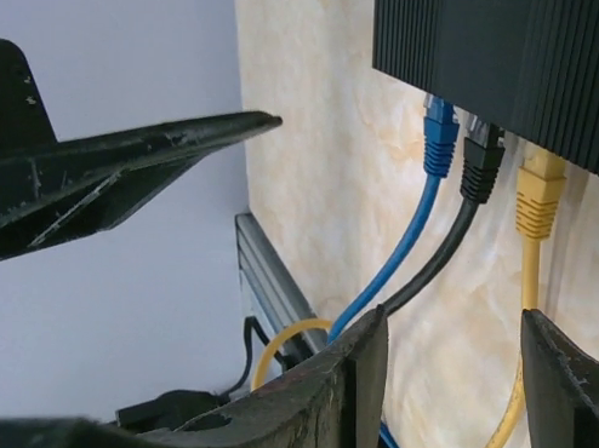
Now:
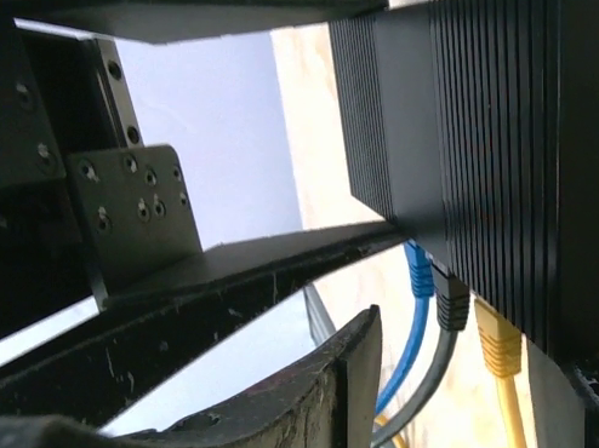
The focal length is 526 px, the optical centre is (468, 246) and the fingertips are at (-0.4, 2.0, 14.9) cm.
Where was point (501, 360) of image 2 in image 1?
[539, 222]
